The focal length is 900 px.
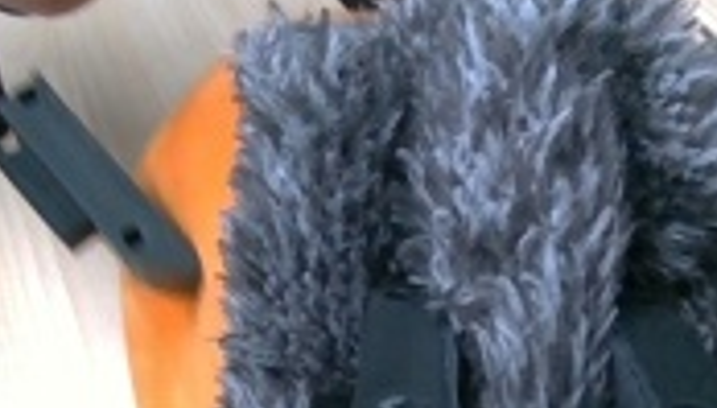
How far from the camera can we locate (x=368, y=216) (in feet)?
0.27

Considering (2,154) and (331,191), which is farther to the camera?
(2,154)

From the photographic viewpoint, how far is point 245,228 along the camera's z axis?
0.276 feet

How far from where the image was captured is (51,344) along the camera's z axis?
0.24 metres

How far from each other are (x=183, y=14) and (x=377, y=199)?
261 millimetres

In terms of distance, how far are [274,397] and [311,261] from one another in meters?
0.01

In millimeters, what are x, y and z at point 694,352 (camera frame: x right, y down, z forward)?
(28, 12, 72)

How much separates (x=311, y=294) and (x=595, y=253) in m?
0.03

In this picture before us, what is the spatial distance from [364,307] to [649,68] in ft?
0.11

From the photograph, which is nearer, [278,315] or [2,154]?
[278,315]

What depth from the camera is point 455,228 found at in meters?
0.08

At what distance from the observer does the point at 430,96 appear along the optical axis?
0.08 m

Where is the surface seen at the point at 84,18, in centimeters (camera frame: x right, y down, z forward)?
(-9.8, -6.6, 33.7)

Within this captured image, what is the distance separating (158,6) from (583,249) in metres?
0.28

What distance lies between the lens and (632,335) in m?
0.07

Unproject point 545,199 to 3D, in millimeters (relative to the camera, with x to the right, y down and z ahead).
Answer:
(16, 0, 75)

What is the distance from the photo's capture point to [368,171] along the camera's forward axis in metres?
0.08

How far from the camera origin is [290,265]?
8.3cm

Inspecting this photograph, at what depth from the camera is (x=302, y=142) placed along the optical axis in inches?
3.20

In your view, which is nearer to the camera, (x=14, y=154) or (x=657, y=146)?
(x=657, y=146)
